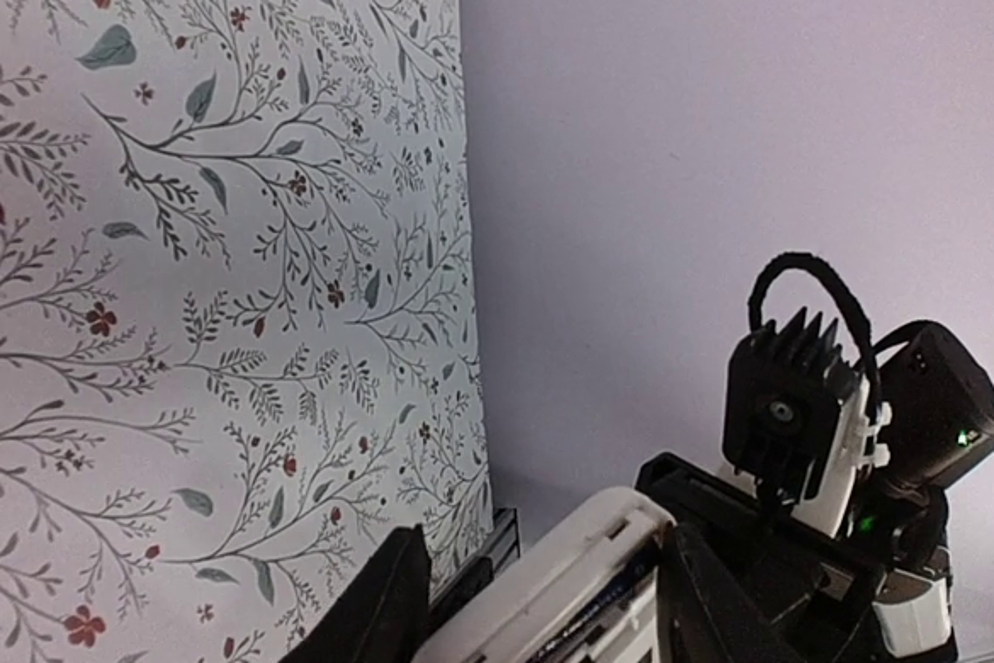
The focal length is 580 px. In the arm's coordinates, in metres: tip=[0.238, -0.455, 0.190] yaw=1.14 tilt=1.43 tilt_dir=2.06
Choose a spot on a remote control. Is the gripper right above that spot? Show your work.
Remote control: pixel (561, 582)
Where the gripper would land: (540, 557)
Error right in the picture: about -0.012 m (as if seen from straight overhead; perspective puts the point's pixel right of the landing spot)
Error up in the picture: about -0.003 m
Picture right, in the arm's axes = (cos(yaw), sin(yaw)) = (cos(1.14), sin(1.14)) = (0.418, 0.909)
Picture up, in the arm's axes = (-sin(yaw), cos(yaw)) = (-0.909, 0.418)
Move = error right * picture right + error up * picture up = -0.012 * (0.418, 0.909) + (-0.003) * (-0.909, 0.418) = (-0.002, -0.012) m
New position = tip + move = (0.238, -0.455) + (-0.002, -0.012) = (0.236, -0.467) m
Distance to move = sqrt((-0.002)^2 + (-0.012)^2) = 0.012 m
Lined up (within 0.02 m)? 0.012 < 0.02, so yes
